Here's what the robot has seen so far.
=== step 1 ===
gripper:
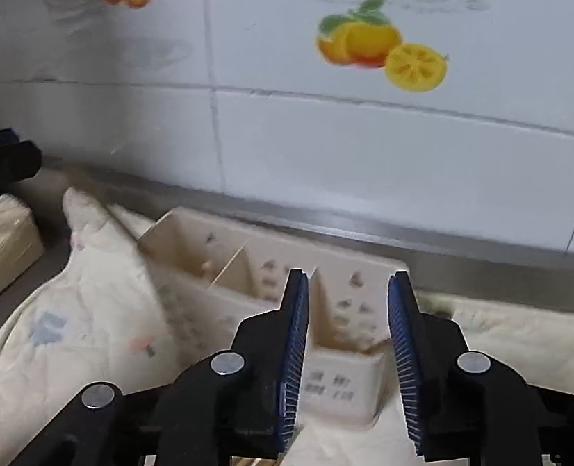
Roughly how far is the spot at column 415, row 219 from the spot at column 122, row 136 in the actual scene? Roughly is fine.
32 centimeters
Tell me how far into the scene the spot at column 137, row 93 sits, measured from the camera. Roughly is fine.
40 centimeters
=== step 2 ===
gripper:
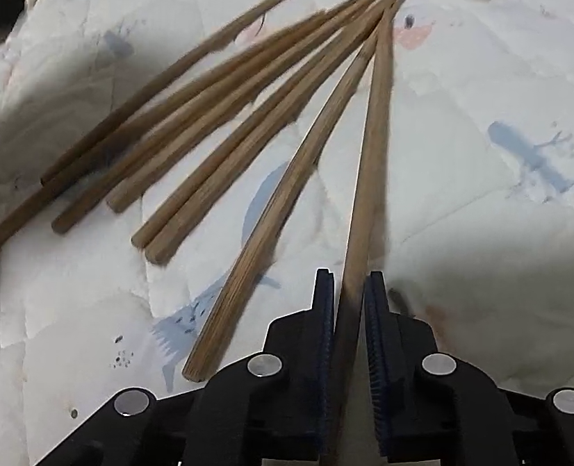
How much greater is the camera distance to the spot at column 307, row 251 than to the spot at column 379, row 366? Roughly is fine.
7 centimeters
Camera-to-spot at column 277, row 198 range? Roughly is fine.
16 centimeters
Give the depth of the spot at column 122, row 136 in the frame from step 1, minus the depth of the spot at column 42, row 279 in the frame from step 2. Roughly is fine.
28 centimeters
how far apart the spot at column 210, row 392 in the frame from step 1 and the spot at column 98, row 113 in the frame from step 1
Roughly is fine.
44 centimeters
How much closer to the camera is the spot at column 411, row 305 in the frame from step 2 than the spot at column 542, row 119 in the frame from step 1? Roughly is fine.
13 centimeters
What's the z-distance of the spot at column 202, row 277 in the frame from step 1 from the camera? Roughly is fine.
38 centimeters
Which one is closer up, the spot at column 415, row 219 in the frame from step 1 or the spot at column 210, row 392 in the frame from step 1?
The spot at column 210, row 392 in the frame from step 1
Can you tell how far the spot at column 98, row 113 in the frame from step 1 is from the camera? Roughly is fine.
44 centimeters
